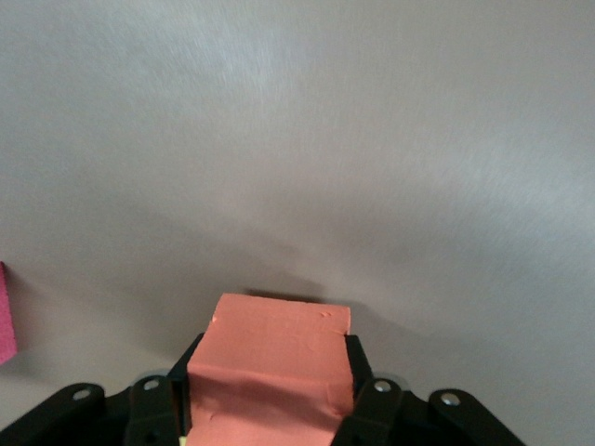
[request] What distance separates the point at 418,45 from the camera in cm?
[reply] 16.1
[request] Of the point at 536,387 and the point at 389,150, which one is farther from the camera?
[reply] point at 536,387
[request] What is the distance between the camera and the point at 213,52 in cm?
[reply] 16.6
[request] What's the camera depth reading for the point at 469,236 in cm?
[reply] 18.1
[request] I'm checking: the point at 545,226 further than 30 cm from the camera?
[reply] no
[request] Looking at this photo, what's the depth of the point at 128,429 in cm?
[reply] 8.6
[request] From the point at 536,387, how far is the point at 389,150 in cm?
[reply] 15.8
